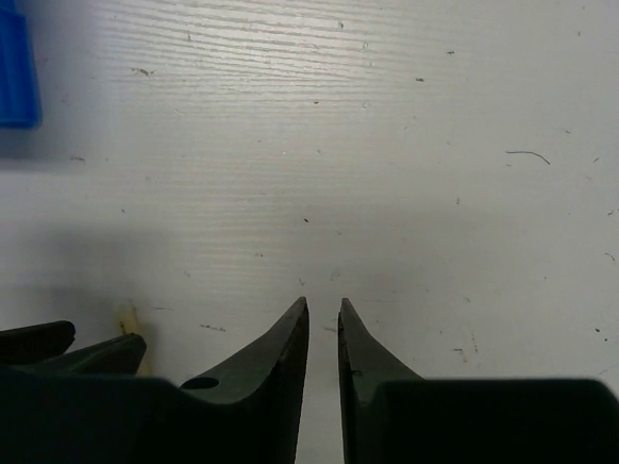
By how much, and which way, is the blue plastic tray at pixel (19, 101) off to the side of the gripper, in mm? A rough figure will do.
156 millimeters left

Question for the scene: gripper goes 50 millimeters ahead in its facing direction — is the blue plastic tray still beyond it?
yes

